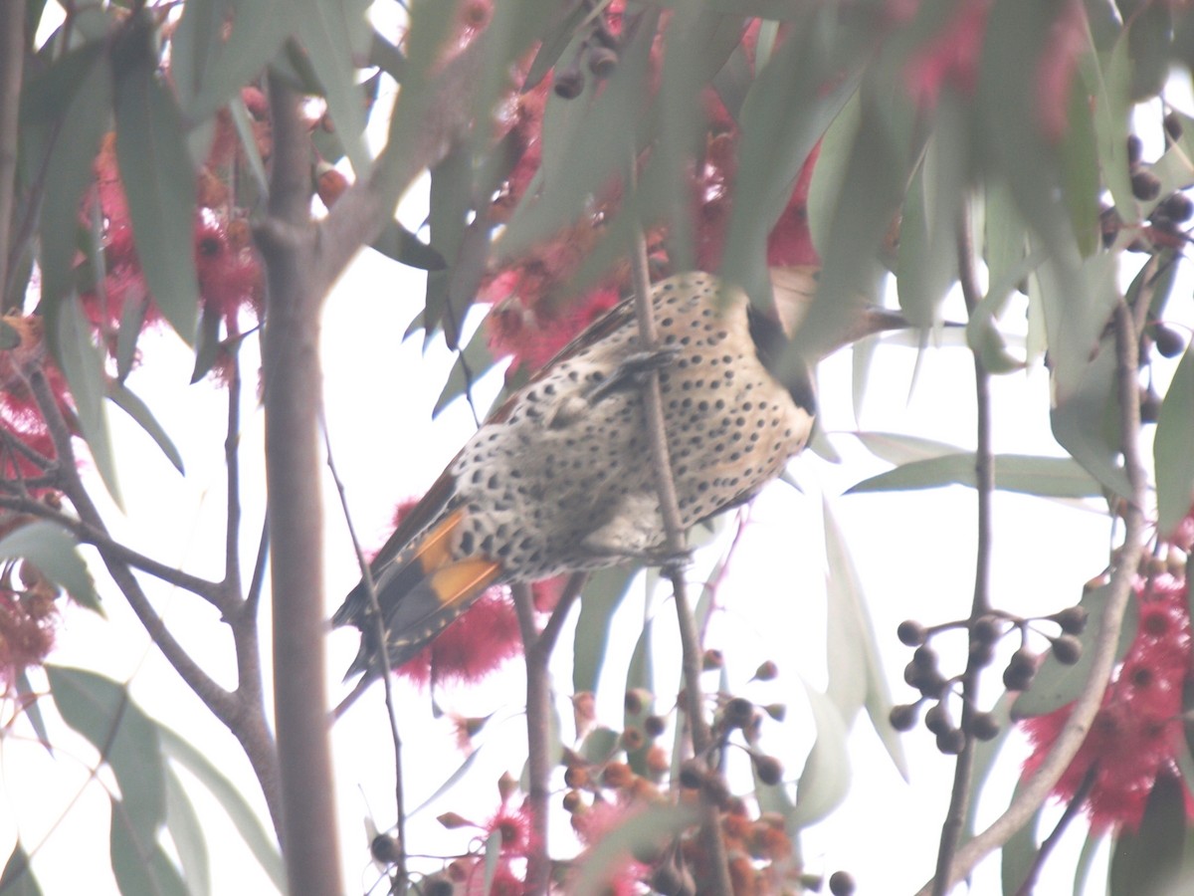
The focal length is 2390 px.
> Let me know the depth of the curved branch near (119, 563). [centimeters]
104 cm
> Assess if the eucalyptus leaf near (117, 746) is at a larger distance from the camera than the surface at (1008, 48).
Yep
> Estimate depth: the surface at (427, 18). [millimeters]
751 mm
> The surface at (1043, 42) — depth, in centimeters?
71 cm
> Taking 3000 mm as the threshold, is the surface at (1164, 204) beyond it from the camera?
Nope
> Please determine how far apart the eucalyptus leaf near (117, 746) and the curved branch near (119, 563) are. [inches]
5 in
